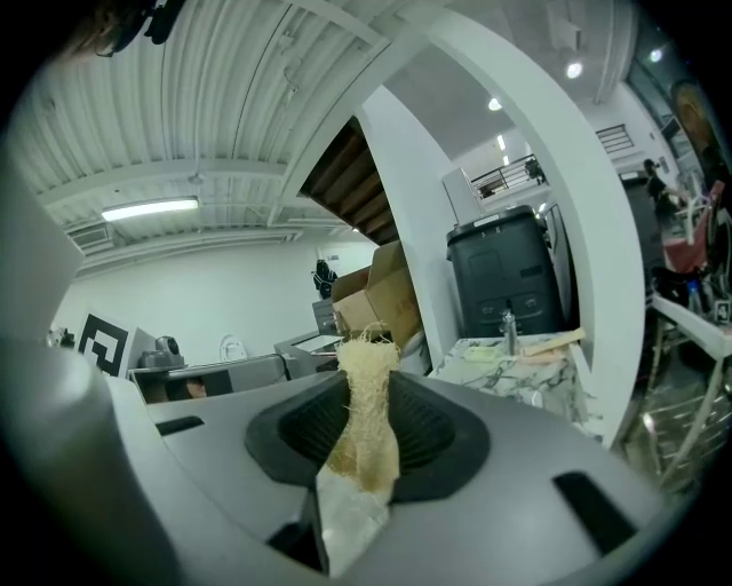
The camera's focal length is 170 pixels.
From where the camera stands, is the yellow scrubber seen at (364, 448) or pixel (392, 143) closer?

yellow scrubber seen at (364, 448)

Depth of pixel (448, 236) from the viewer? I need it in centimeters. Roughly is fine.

90

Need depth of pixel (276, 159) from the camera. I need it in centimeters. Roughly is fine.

162

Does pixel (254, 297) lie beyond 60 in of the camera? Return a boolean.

true

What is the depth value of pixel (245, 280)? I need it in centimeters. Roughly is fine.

268

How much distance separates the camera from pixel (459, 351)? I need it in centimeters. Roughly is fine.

62

